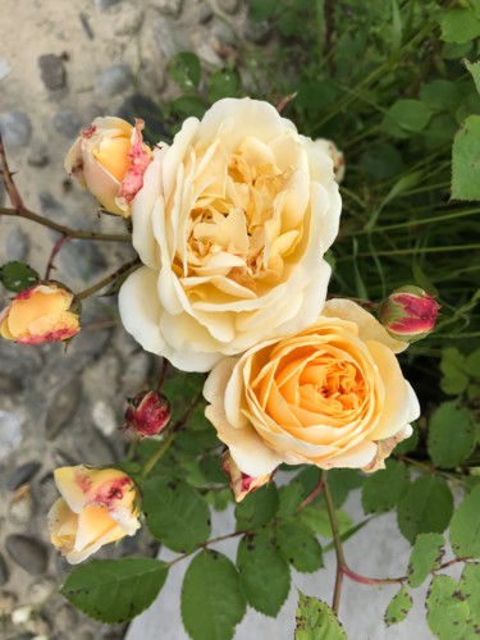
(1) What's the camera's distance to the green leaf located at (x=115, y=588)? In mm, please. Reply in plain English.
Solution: Its depth is about 490mm.
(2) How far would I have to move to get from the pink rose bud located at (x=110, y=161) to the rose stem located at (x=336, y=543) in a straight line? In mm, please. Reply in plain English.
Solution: They're about 214mm apart.
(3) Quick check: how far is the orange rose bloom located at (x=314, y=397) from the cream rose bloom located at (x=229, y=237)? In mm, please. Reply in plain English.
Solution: Somewhere around 67mm.
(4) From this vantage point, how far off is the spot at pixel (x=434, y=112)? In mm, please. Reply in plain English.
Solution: That's 592mm.
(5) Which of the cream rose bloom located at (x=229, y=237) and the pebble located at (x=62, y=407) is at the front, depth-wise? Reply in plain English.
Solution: Closer: the cream rose bloom
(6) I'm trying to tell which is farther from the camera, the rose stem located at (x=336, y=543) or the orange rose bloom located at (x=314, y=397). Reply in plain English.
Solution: the rose stem
